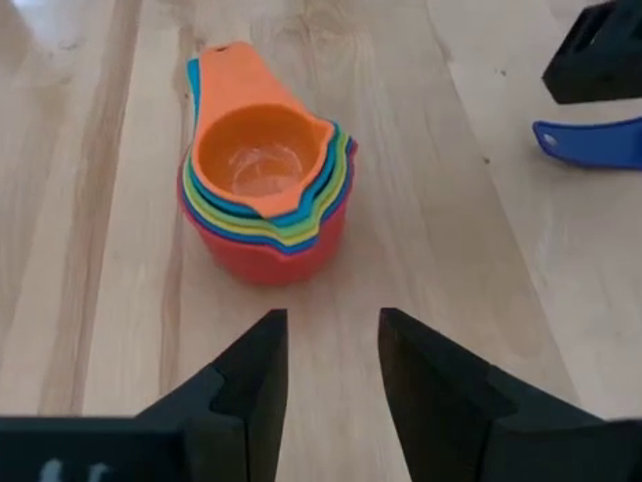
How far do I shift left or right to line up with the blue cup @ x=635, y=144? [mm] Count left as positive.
-199
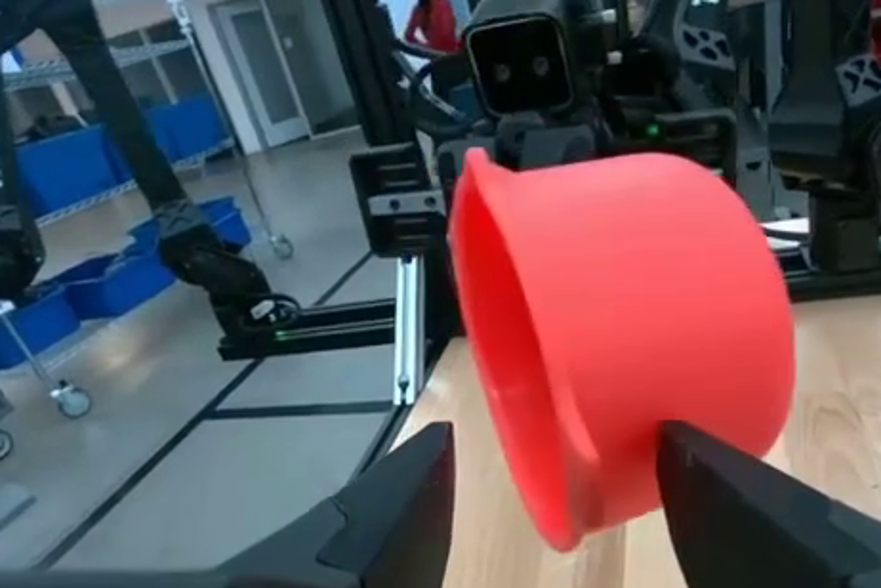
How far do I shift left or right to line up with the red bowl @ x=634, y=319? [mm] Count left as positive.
-15
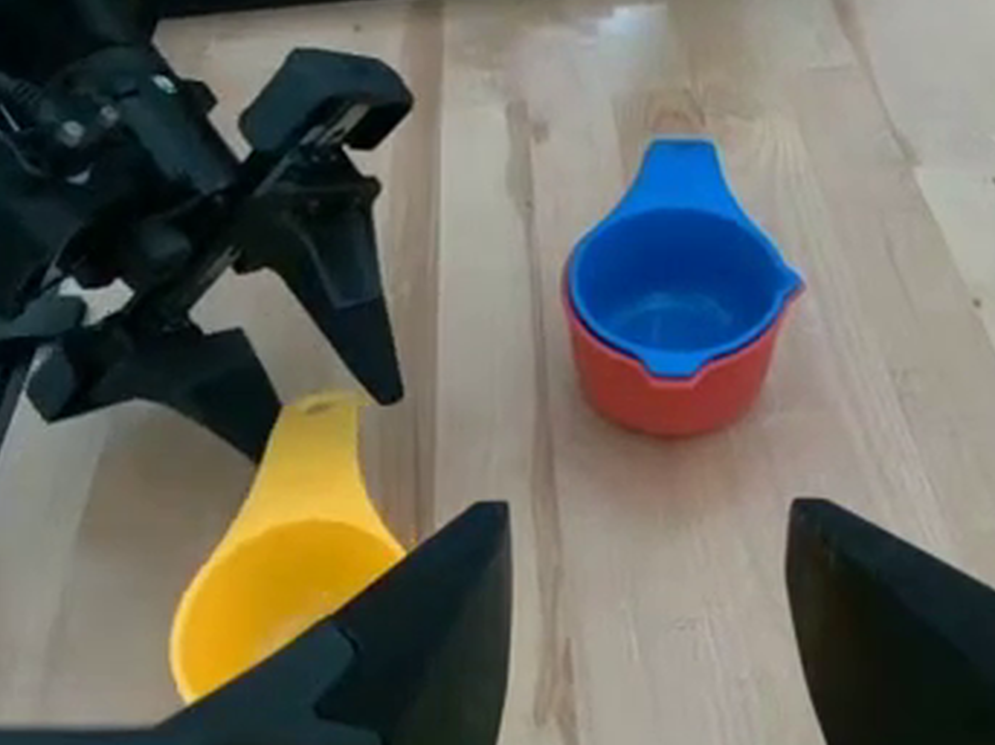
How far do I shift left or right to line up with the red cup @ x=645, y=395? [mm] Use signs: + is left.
-22
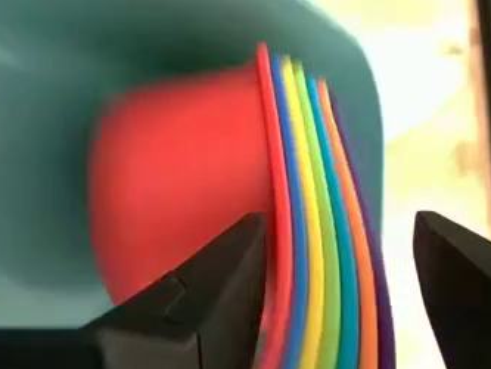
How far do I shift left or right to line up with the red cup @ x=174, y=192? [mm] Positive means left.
42
